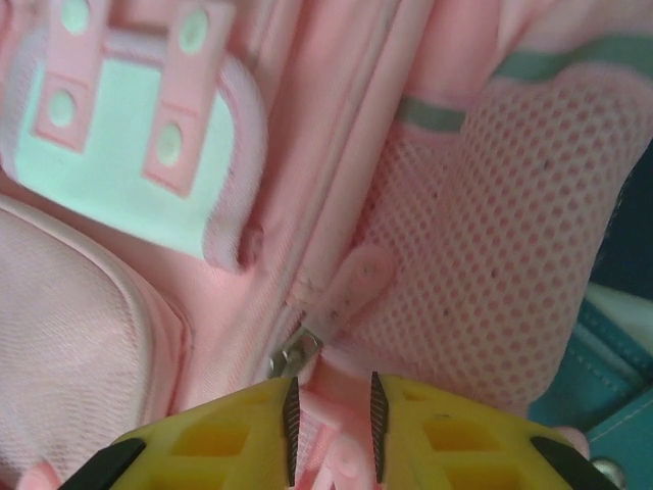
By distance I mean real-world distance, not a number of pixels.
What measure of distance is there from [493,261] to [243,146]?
2.82 inches

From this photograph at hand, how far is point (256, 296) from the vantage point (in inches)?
4.59

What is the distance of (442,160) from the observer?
11.8cm

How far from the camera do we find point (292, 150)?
11.6 centimetres

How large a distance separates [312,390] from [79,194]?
107mm

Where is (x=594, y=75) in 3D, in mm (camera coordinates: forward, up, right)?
(86, 38, 58)

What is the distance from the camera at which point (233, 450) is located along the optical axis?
0.070 meters

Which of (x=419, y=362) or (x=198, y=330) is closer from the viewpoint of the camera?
(x=419, y=362)

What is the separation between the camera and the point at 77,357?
0.438 feet

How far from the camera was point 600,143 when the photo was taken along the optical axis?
0.085 meters

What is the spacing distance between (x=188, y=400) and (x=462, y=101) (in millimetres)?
126

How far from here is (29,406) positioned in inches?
5.58

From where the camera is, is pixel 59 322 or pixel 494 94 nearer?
pixel 494 94

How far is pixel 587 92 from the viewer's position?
0.284ft

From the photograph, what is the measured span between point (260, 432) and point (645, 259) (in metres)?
0.123

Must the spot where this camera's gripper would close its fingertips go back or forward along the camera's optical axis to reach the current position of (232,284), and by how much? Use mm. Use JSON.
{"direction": "forward", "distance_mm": 32}

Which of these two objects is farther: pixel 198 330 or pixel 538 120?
pixel 198 330

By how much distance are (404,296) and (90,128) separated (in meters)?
0.124

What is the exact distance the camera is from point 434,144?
0.122m

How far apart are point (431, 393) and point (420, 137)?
78mm

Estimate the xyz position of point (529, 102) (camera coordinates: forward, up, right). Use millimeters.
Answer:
(95, 35, 48)

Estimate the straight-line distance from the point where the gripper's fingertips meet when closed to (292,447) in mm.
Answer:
15

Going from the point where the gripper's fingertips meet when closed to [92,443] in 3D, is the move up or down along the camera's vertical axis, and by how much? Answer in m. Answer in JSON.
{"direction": "down", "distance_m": 0.028}

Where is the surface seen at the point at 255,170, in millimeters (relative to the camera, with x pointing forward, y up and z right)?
(112, 22, -20)

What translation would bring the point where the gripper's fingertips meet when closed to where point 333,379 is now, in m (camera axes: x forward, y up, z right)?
(0.022, -0.003, 0.000)
